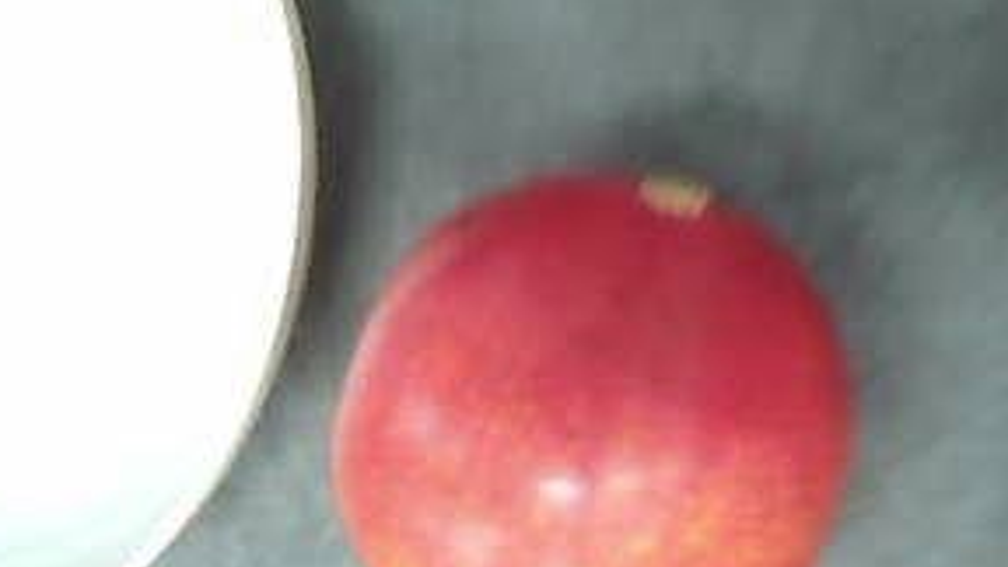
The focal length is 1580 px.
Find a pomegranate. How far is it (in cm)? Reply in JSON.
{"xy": [593, 442], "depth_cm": 21.1}
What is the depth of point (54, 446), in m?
0.329
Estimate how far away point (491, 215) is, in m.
0.236
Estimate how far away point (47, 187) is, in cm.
33.6
